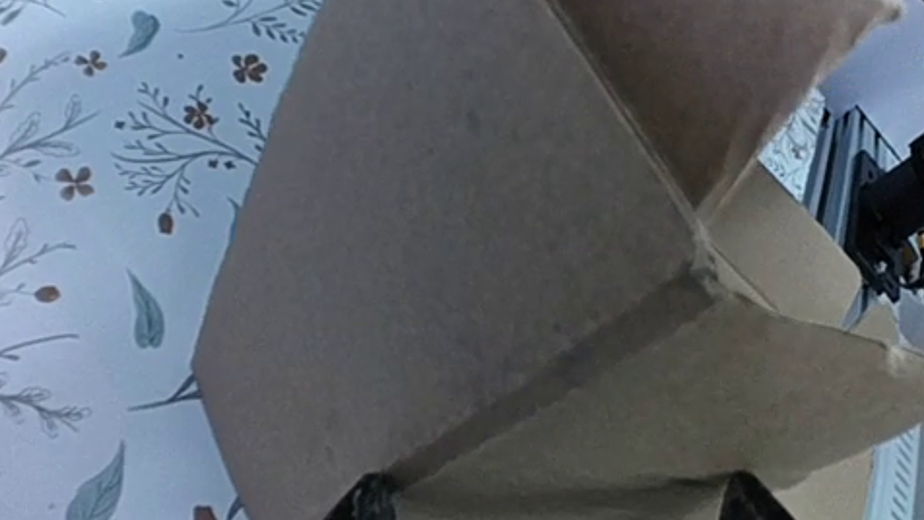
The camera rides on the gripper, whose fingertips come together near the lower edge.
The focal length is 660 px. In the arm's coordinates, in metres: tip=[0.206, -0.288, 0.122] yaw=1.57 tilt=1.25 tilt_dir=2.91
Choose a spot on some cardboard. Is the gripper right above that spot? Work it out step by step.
Cardboard: at (517, 290)
Where the gripper would land: (559, 511)
Error right in the image ≈ -0.028 m
Error up in the image ≈ 0.015 m
Image right, in the arm's axes = (cos(yaw), sin(yaw)) = (cos(1.57), sin(1.57)) = (0.001, 1.000)
Image up, in the arm's axes = (-sin(yaw), cos(yaw)) = (-1.000, 0.001)
Move = error right × image right + error up × image up = -0.028 × (0.001, 1.000) + 0.015 × (-1.000, 0.001) = (-0.015, -0.028) m
Target = tip + move = (0.206, -0.288) + (-0.015, -0.028) = (0.191, -0.316) m
Distance to move = √((-0.015)² + (-0.028)²) = 0.032 m
Lined up (within 0.02 m)? 0.032 ≥ 0.02, so no
